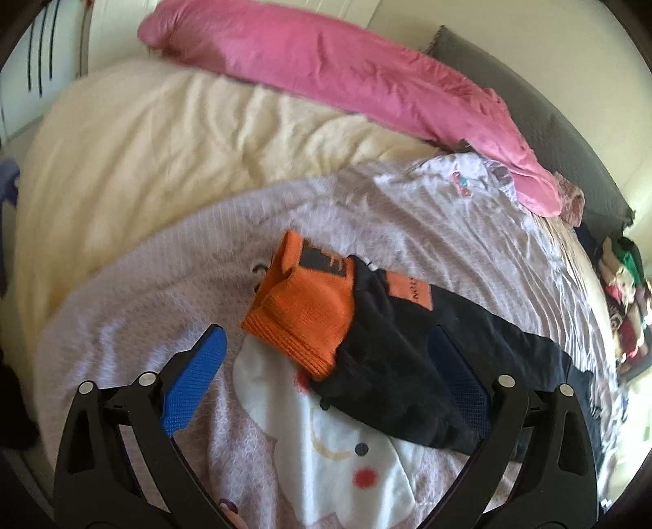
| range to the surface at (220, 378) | 11 centimeters. |
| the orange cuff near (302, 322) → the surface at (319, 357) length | 2 centimeters. |
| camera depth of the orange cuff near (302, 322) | 12 centimeters. |
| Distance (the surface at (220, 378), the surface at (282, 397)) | 3 centimeters. |
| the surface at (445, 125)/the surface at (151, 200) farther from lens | The surface at (445, 125). |
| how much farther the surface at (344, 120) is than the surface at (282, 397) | 27 centimeters. |
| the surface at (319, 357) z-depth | 12 centimeters. |
